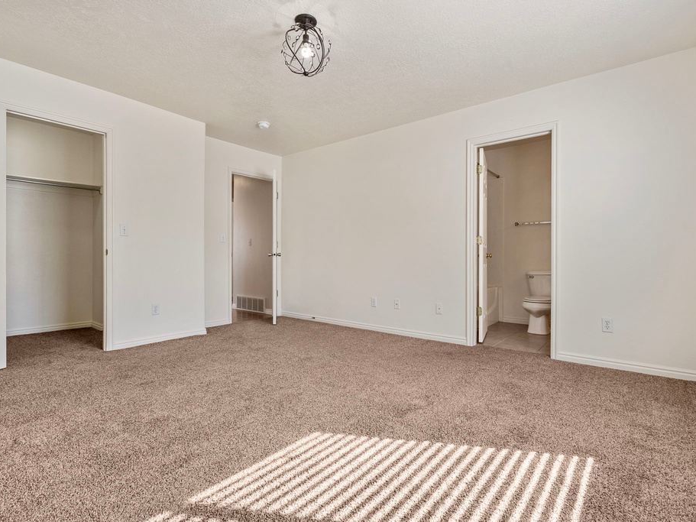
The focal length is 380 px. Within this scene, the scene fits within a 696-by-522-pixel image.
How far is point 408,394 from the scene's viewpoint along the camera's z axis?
7.84 ft

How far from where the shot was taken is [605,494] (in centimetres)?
135

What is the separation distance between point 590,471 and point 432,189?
9.60 feet

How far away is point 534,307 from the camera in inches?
164

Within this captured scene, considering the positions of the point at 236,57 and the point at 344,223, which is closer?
the point at 236,57

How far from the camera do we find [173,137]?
3.97 metres

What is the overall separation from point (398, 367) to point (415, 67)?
2353 mm

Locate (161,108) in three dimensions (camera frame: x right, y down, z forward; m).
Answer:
(-1.87, -1.53, 3.85)

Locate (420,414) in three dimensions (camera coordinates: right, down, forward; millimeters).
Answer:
(402, 847, 2078)

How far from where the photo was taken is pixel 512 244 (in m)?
5.20

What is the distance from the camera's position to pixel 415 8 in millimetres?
2238

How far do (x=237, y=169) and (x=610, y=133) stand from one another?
4100 millimetres

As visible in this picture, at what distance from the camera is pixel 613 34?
2438mm

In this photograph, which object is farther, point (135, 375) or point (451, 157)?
point (451, 157)

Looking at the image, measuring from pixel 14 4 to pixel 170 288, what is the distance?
2473 mm

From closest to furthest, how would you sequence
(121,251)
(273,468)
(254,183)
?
(273,468), (121,251), (254,183)

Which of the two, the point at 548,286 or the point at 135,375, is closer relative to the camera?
the point at 135,375

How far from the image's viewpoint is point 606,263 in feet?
9.62

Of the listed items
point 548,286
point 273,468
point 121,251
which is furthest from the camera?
point 548,286

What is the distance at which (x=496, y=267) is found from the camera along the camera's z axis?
5.30 meters

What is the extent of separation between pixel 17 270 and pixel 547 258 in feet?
20.7

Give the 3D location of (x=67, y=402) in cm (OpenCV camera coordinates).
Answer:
(-166, 84, 229)

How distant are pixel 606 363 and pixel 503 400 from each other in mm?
1279
